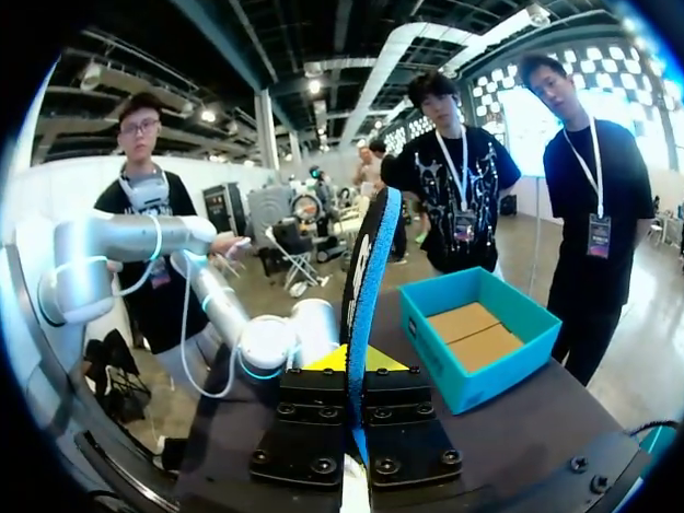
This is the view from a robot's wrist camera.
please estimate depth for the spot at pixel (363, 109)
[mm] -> Around 5981 mm
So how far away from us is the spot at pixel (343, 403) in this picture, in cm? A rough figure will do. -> Around 7 cm
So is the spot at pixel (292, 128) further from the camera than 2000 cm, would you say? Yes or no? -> No
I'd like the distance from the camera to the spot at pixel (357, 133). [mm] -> Around 6573 mm
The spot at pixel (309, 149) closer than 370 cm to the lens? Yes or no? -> No
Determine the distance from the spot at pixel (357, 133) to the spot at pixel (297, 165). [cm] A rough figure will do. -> Around 215 cm
